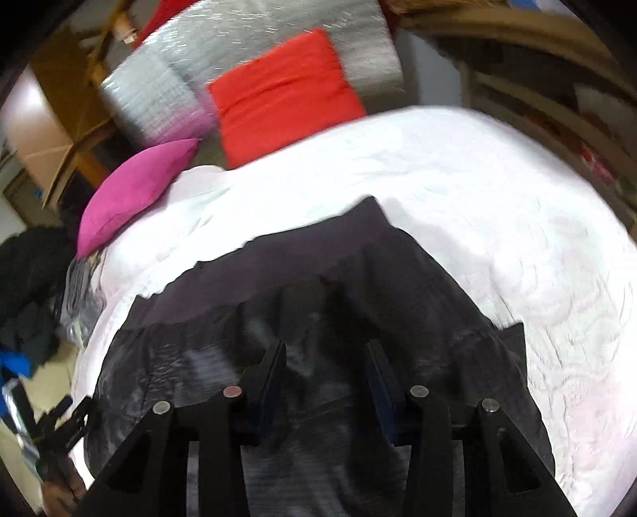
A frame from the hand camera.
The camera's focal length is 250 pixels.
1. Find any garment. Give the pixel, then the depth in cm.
<397, 278>, 15.8 cm
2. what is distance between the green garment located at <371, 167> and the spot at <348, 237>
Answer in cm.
Not in frame
